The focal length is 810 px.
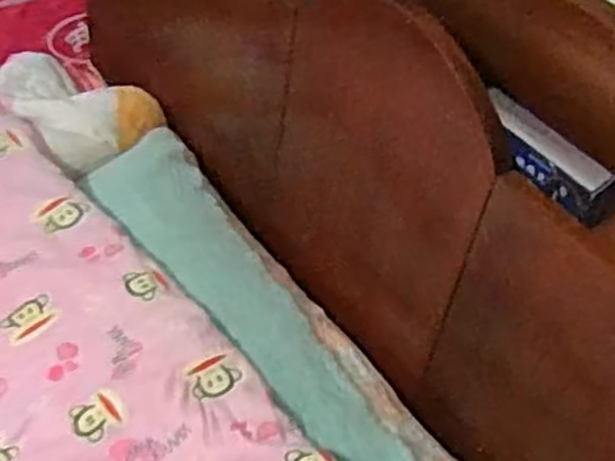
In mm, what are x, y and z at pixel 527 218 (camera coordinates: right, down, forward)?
(189, -10, 678)

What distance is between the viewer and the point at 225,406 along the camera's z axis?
0.806m

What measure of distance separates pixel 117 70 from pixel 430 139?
76.3 cm

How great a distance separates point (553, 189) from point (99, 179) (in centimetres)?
60.0

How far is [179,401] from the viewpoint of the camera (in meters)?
0.807

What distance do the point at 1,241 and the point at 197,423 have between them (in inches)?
12.85

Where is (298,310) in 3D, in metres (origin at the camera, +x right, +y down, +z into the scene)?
(-0.007, 0.090, 0.931)

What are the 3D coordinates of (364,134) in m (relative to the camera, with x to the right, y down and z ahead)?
(0.061, -0.101, 0.844)

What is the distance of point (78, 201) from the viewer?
975 mm

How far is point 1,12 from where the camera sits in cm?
132.1

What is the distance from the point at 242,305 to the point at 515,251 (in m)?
0.329

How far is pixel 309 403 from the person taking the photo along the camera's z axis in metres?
0.830

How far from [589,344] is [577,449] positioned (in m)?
0.130

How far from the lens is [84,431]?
0.810 meters

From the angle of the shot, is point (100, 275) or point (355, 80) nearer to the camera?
point (355, 80)

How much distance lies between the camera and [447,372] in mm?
873

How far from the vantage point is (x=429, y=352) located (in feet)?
2.896

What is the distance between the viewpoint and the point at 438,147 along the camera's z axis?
29.22 inches

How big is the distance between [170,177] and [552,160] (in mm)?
557
